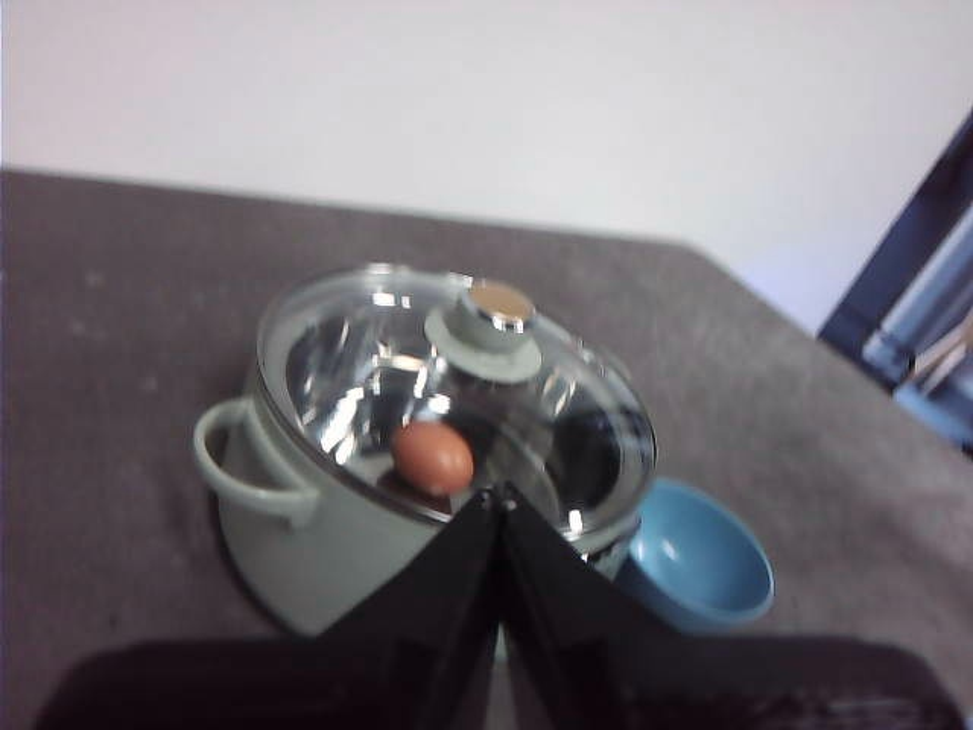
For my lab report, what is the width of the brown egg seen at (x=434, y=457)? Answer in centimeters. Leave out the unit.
4.9
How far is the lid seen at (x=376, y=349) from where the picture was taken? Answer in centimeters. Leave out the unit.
46.8
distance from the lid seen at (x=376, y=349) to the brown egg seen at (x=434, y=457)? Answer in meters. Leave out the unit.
0.090
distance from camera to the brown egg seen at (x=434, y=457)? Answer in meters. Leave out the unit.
0.429
